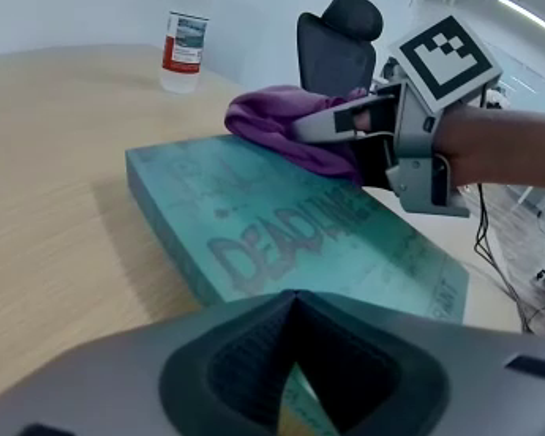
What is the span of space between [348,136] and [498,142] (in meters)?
0.124

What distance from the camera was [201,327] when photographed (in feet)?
0.261

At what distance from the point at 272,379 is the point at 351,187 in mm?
175

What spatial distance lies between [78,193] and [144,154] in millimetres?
66

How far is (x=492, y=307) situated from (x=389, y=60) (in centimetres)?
404.7

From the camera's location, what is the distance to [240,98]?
22.4 centimetres

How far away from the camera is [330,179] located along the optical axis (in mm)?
218

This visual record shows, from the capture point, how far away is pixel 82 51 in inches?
16.18

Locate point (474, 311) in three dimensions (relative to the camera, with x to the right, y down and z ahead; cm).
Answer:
(19.8, 10.3, 19.1)

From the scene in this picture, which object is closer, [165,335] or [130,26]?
[165,335]

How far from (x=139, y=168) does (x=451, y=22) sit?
25.4cm

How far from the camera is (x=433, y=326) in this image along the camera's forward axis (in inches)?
2.69

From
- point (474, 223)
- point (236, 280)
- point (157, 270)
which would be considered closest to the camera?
point (236, 280)

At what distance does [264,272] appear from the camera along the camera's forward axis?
13.1 cm

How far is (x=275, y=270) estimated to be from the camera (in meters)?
0.132

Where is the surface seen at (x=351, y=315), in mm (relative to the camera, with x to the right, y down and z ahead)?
(29, 37, 87)

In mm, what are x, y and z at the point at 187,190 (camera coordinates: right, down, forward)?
(-58, -18, 156)

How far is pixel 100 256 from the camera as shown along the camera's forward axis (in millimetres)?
140

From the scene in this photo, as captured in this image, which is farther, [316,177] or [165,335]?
[316,177]

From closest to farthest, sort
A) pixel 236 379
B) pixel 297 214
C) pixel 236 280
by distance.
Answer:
pixel 236 379 < pixel 236 280 < pixel 297 214

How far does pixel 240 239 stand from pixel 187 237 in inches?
1.20

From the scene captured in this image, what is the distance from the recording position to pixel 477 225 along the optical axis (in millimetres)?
319

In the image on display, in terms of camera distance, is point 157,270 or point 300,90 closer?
point 157,270
